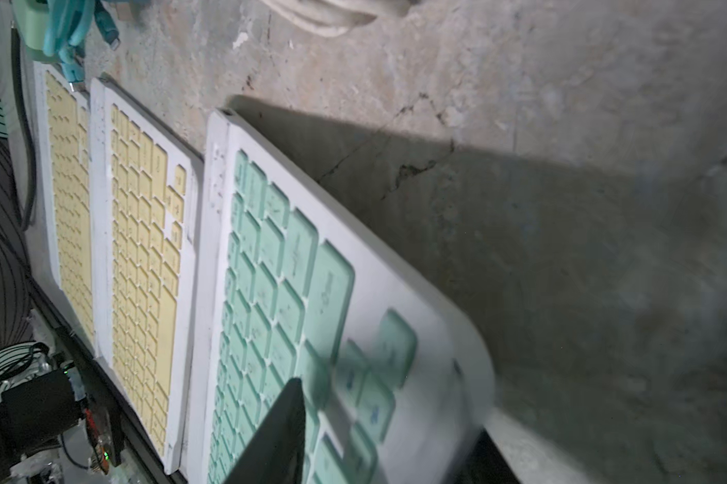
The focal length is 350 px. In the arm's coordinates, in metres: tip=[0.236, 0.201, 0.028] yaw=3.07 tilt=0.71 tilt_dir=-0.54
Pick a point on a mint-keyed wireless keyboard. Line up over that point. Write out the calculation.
Mint-keyed wireless keyboard: at (278, 271)
Spot straight below the gripper: (365, 400)
Gap right in the picture ≈ -0.039 m
Gap up in the picture ≈ 0.025 m
Picture right, in the arm's axes = (cos(yaw), sin(yaw)) = (cos(3.07), sin(3.07)) = (-0.997, 0.072)
Picture up, in the arm's axes = (-sin(yaw), cos(yaw)) = (-0.072, -0.997)
Move = gap right × picture right + gap up × picture up = -0.039 × (-0.997, 0.072) + 0.025 × (-0.072, -0.997) = (0.037, -0.028) m
Goal = tip + move = (0.236, 0.201) + (0.037, -0.028) = (0.273, 0.173) m
Length of the move = √(0.037² + (-0.028)²) = 0.046 m
Lined up to begin with (within 0.02 m)? 0.046 ≥ 0.02, so no
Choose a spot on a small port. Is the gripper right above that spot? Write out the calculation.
Small port: at (228, 113)
Spot straight below the gripper: (365, 400)
Gap right in the picture ≈ -0.088 m
Gap up in the picture ≈ 0.076 m
Picture right, in the arm's axes = (cos(yaw), sin(yaw)) = (cos(3.07), sin(3.07)) = (-0.997, 0.072)
Picture up, in the arm's axes = (-sin(yaw), cos(yaw)) = (-0.072, -0.997)
Move = gap right × picture right + gap up × picture up = -0.088 × (-0.997, 0.072) + 0.076 × (-0.072, -0.997) = (0.082, -0.082) m
Goal = tip + move = (0.236, 0.201) + (0.082, -0.082) = (0.318, 0.119) m
Length of the move = √(0.082² + (-0.082)²) = 0.116 m
Lined up (within 0.02 m)? 0.116 ≥ 0.02, so no
